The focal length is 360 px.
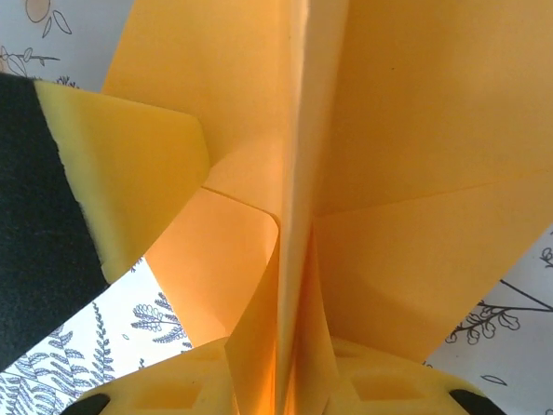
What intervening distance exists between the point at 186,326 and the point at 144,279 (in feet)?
0.071

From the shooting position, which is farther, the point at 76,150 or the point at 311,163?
the point at 311,163

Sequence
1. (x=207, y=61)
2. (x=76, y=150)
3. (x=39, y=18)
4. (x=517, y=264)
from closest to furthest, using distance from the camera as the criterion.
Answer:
(x=76, y=150)
(x=517, y=264)
(x=207, y=61)
(x=39, y=18)

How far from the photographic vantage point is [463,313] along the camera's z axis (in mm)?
83

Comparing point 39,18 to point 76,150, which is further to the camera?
point 39,18

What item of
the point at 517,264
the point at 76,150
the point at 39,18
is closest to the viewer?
the point at 76,150

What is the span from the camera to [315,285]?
0.288ft

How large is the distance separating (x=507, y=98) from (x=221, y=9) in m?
0.071

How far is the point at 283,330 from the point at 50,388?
0.435ft

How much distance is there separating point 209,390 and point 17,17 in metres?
0.143

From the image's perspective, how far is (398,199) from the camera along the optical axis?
3.33 inches

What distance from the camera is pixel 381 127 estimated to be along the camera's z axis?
0.274ft

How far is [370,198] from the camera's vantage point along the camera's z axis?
87mm

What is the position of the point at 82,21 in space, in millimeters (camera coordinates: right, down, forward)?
(-62, -60, 116)

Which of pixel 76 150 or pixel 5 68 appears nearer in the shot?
pixel 76 150

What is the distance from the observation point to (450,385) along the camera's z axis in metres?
0.064

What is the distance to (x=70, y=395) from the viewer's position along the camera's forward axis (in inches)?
6.01

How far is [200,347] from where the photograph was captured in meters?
0.081

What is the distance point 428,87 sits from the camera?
79 mm

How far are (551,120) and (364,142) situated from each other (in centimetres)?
3.6

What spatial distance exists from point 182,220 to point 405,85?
0.071m

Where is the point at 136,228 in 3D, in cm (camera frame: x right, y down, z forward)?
(-2.6, 0.4, 6.6)

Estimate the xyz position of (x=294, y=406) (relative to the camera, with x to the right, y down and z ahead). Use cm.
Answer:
(0.5, 5.1, 9.2)
